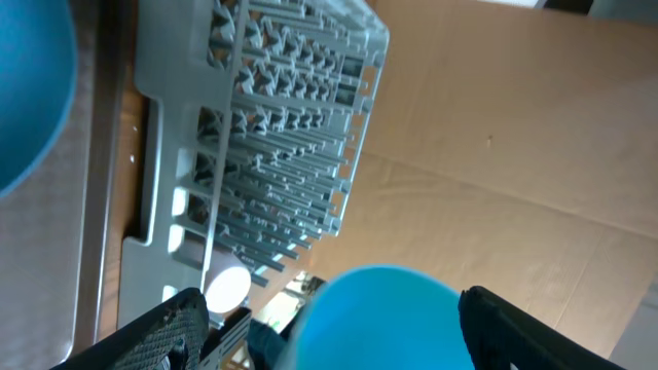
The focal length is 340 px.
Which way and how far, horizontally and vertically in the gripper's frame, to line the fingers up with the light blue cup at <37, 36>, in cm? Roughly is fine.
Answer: 18 centimetres to the left; 7 centimetres up
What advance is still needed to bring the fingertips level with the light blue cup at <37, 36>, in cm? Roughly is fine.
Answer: about 15 centimetres
